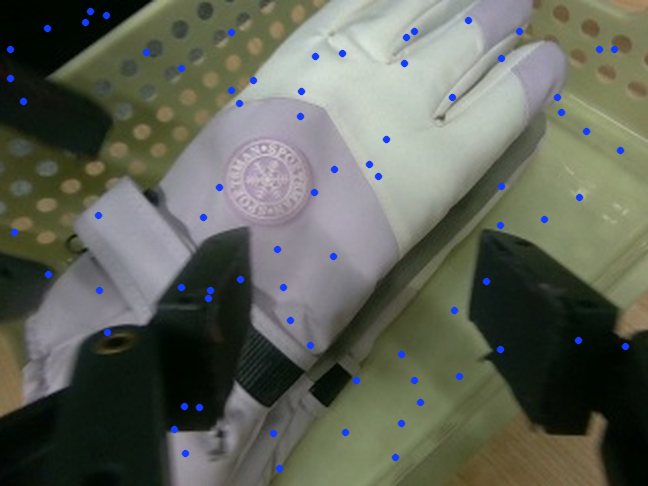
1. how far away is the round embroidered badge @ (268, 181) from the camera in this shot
13.8 cm
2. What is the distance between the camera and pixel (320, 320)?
12.5 cm
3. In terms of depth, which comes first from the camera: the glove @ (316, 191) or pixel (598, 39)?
the glove @ (316, 191)
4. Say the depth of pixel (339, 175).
13.9 cm
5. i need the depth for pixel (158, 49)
19.9 cm
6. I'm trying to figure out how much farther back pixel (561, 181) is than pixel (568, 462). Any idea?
4.2 cm
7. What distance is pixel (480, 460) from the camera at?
16.6 cm
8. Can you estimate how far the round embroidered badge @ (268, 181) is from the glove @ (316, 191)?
1.6 cm
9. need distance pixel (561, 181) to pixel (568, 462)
11.8 cm
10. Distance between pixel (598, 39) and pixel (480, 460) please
18.4 cm
